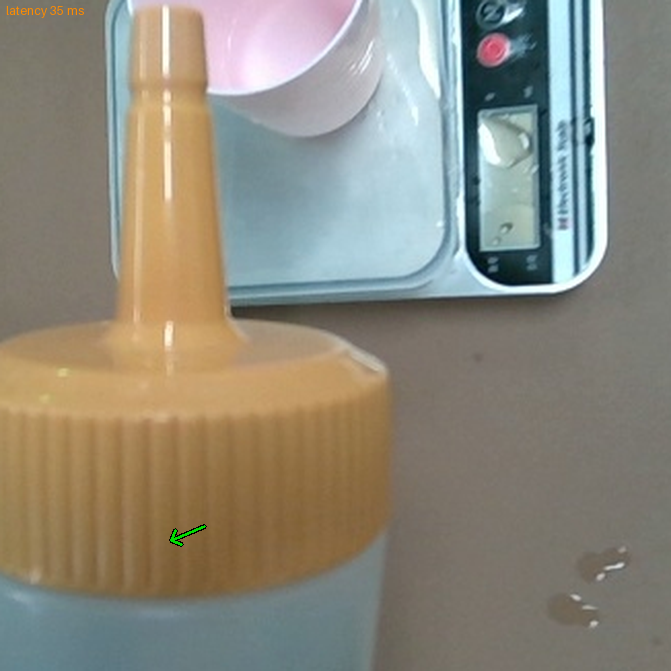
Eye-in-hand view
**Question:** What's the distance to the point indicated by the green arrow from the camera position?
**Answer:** 0.085 m.

